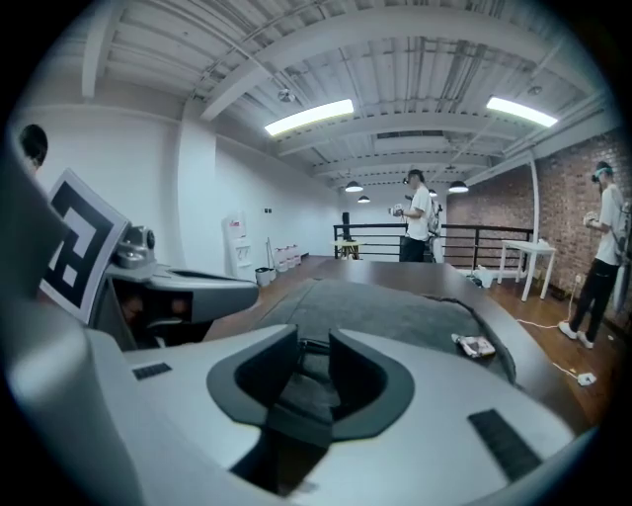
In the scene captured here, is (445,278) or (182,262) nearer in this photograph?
(445,278)

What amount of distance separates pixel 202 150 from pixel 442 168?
610.8 centimetres

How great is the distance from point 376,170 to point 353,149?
1946 millimetres

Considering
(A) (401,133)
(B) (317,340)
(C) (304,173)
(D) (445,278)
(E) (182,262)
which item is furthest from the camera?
(C) (304,173)

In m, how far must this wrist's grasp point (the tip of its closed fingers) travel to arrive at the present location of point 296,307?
0.170

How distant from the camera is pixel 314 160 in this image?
4.361 m

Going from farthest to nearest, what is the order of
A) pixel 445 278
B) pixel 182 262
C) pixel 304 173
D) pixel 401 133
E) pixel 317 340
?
1. pixel 304 173
2. pixel 401 133
3. pixel 182 262
4. pixel 445 278
5. pixel 317 340

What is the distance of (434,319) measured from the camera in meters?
0.193

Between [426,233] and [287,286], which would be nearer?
[426,233]

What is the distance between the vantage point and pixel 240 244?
221.8 centimetres

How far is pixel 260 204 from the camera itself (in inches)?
116.06

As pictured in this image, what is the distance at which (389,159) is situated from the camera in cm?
383.8

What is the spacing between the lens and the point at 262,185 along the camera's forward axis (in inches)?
115.69

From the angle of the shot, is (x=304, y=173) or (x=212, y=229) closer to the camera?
(x=212, y=229)

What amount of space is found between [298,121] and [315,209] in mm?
3382

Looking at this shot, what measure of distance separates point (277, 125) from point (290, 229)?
8.261 feet

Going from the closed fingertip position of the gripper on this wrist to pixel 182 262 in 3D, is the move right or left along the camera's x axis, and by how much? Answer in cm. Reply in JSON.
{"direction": "left", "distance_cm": 175.5}

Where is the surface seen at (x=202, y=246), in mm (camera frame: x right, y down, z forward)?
(-1559, -58, 1742)

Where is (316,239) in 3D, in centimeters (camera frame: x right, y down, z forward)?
(0.7, -38.6, 507.7)

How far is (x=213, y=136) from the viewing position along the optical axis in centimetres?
161.7

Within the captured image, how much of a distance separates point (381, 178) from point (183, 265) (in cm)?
664.9

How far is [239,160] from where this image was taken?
236.1cm

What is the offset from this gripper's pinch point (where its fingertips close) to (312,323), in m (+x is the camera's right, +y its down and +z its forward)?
(0.001, 0.061, 0.110)

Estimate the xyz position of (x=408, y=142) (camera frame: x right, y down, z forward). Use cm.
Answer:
(199.0, -233.7, 246.5)

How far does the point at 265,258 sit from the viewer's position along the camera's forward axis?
3107 millimetres

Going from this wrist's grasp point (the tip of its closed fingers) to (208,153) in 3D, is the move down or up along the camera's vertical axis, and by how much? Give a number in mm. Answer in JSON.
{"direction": "up", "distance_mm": 1455}

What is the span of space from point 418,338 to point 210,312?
25.4 cm
